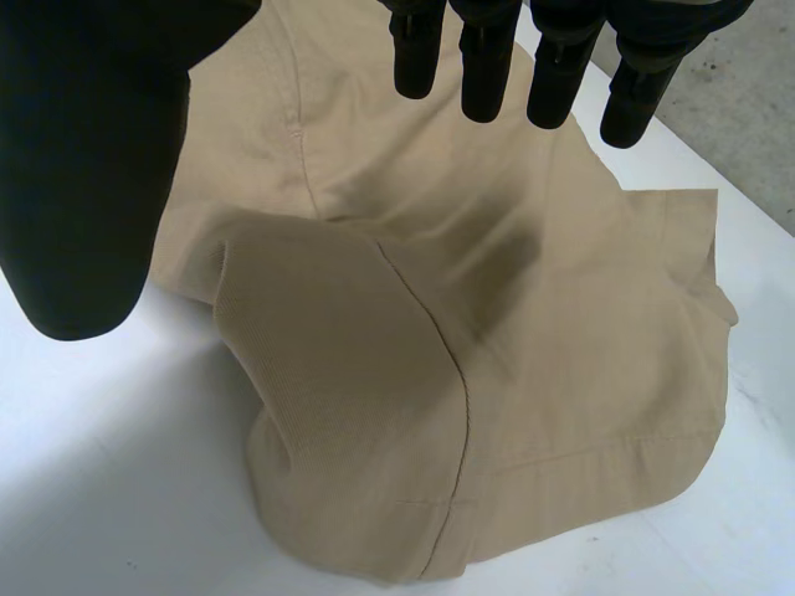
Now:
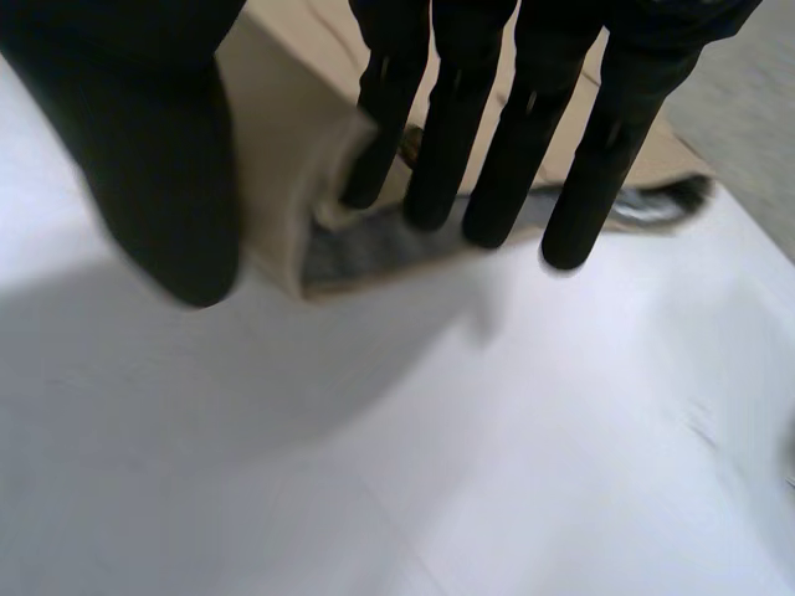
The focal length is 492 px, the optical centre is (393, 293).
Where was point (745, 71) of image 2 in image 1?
[754, 103]
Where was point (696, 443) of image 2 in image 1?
[738, 396]
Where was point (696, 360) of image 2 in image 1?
[733, 340]
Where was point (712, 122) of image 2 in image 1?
[731, 146]
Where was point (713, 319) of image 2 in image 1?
[745, 310]
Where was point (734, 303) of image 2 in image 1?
[762, 296]
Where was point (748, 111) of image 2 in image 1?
[761, 135]
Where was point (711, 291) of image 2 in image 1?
[741, 288]
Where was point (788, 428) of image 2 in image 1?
out of view
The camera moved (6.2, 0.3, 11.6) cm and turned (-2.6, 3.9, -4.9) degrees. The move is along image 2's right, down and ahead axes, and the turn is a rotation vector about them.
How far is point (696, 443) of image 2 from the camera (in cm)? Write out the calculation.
Match in image 1: (738, 396)
Lens distortion: small
With the camera's turn undone = (738, 396) rotated by (2.6, -3.9, 4.9) degrees = (679, 395)
Shift in y = 395 - 443 = -48 px
Pixels from centre = 395 - 293 = 102 px
Depth = (focal length · move down - pixels from centre · move ahead) / shift = (492 · 0.3 - 102 · 11.6) / (-48) = (147.6 - 1183.2) / (-48) = -1035.6 / (-48) = 21.6 cm
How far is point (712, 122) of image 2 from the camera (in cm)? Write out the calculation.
Match in image 1: (731, 146)
Lens distortion: small
With the camera's turn undone = (731, 146) rotated by (2.6, -3.9, 4.9) degrees = (699, 156)
Shift in y = 156 - 122 = 34 px
Pixels from centre = 156 - 293 = -137 px
Depth = (focal length · move down - pixels from centre · move ahead) / shift = (492 · 0.3 - (-137) · 11.6) / 34 = (147.6 - (-1589.2)) / 34 = 1736.8 / 34 = 51.1 cm
